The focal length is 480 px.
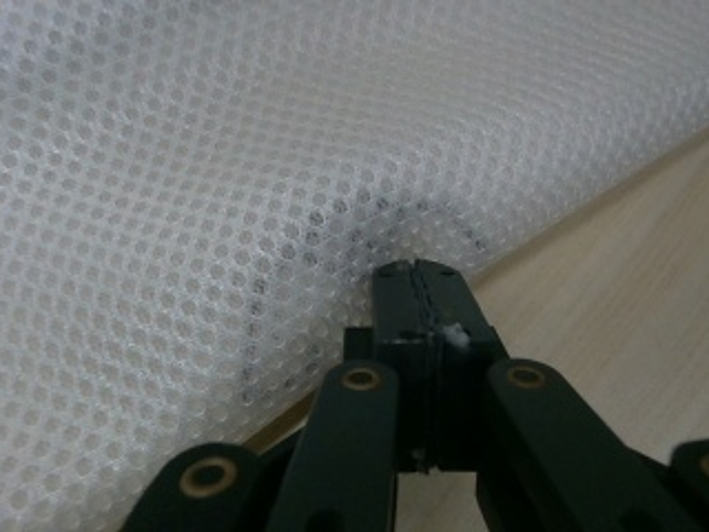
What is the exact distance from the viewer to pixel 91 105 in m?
0.124

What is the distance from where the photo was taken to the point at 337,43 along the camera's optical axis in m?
0.127

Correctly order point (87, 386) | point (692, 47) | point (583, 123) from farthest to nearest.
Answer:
point (692, 47) > point (583, 123) > point (87, 386)

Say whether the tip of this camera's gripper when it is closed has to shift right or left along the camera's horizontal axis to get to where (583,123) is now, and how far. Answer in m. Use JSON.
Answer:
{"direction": "right", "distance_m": 0.040}

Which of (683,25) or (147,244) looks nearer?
(147,244)

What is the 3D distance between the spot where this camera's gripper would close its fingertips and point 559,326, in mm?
37

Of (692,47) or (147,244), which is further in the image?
(692,47)

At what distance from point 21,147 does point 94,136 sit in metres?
0.025

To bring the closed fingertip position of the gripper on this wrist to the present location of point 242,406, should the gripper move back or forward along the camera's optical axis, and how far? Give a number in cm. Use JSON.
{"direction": "back", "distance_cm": 2.1}

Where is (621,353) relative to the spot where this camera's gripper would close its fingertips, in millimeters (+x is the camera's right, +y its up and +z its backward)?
(50, -14, -1)

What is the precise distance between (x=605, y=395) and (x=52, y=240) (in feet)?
0.412

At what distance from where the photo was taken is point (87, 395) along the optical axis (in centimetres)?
9.0

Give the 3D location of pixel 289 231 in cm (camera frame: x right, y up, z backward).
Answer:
(-1.3, 0.7, -9.8)

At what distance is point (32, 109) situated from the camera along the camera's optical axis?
12.4 centimetres

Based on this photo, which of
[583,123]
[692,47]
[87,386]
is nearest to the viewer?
[87,386]

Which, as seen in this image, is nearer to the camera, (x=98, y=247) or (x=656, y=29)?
(x=98, y=247)

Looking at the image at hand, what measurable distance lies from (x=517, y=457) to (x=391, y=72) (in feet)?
0.327

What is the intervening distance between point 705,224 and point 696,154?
21 millimetres

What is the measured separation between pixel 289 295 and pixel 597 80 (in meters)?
0.099

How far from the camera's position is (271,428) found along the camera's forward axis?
0.094 meters

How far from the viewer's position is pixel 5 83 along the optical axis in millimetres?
124

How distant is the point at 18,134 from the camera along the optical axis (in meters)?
0.122

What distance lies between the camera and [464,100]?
116mm

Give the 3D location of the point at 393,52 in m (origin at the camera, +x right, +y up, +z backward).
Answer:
(0.010, 0.057, -0.127)

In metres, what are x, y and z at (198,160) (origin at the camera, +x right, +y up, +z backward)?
(-0.034, 0.023, -0.106)

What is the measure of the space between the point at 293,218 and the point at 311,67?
0.048 m

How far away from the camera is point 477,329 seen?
72 millimetres
